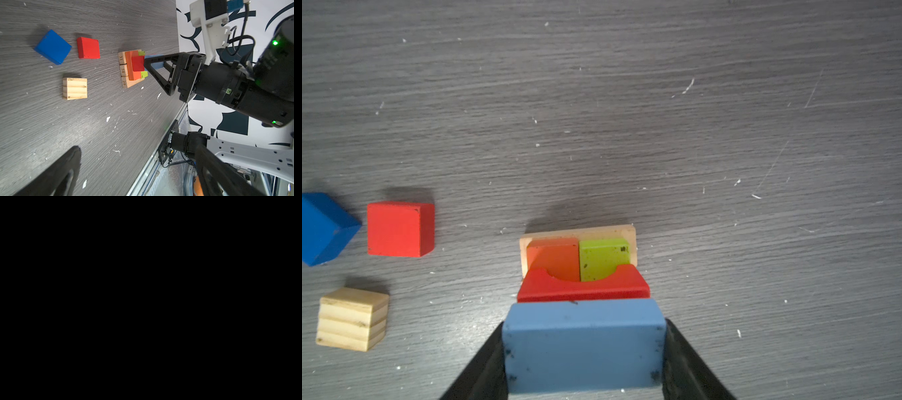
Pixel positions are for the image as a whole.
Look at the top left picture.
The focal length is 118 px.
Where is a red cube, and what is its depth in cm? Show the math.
Location: (88, 48)
Endpoints: (78, 48), (99, 47)
Apparent span = √((99 - 78)² + (48 - 47)²) = 21 px
True span ≈ 3.3 cm
Depth = focal length × true span / apparent span = 118 × 3.3 / 21 = 18.5 cm
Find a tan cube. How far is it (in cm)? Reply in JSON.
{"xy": [74, 88], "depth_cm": 17.2}
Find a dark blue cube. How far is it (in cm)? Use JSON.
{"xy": [52, 47], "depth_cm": 14.9}
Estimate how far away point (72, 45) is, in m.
0.182
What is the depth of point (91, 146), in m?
0.208
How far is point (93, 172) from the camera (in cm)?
21.1
